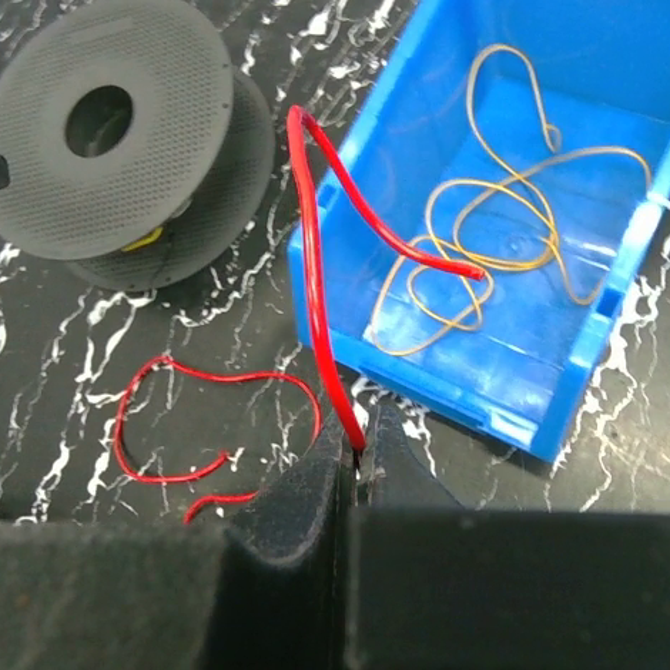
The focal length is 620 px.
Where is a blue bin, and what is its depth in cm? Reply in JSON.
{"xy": [589, 349], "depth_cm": 25.2}
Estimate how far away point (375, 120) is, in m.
0.303
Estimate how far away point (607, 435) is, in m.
0.349
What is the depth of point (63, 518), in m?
0.420
